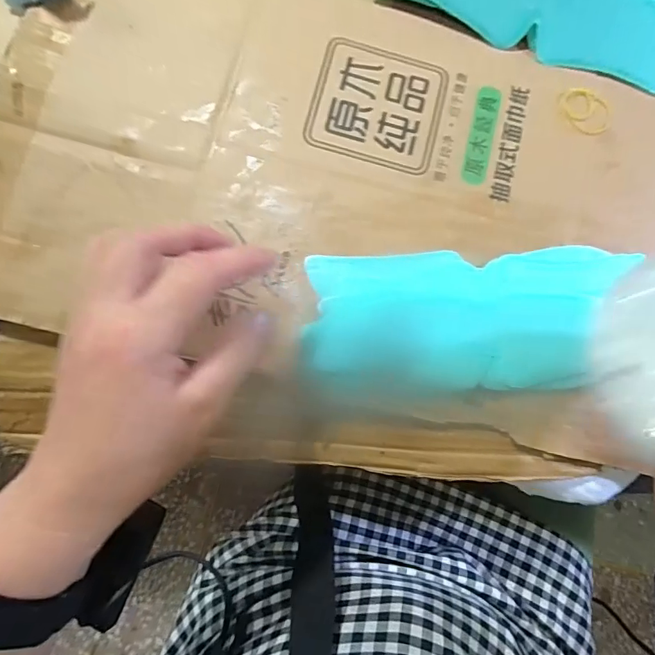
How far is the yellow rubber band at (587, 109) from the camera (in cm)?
33.3
